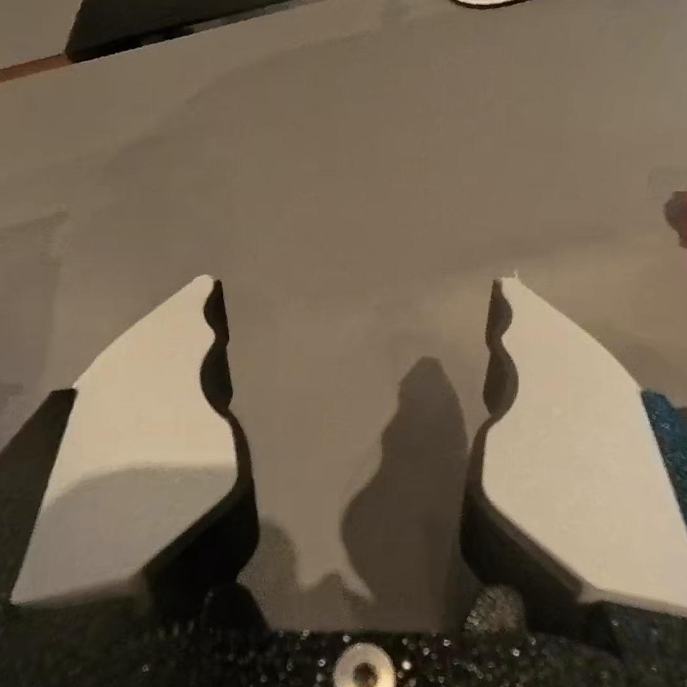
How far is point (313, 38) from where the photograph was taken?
332 mm

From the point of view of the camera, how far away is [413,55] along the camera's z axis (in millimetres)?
302

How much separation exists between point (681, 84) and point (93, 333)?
12.04 inches

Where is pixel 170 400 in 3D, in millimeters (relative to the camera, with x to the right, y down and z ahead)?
(-29, 9, 89)

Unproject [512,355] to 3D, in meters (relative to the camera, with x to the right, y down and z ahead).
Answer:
(0.032, 0.002, 0.098)

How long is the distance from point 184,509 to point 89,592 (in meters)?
0.014

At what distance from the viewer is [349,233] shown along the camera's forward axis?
0.782 feet

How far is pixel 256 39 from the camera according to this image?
346mm

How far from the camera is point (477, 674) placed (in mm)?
51

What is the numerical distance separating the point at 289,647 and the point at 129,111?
353mm

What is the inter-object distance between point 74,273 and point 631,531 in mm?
264

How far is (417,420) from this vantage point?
18.6 centimetres

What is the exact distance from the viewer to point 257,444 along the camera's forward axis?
0.194 metres

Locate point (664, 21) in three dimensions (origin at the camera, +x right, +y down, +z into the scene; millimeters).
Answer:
(179, -180, 273)

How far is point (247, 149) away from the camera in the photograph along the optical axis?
0.936 feet

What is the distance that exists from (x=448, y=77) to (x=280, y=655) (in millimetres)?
302

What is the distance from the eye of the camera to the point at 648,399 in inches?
3.45
